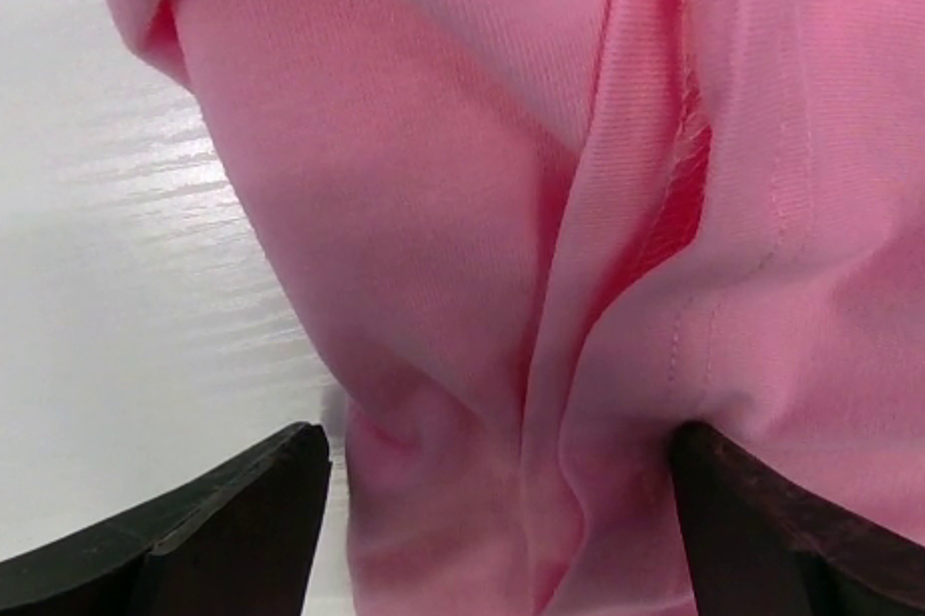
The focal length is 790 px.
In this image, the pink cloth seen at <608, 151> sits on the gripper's right.
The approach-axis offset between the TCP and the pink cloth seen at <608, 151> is 1.6 cm.
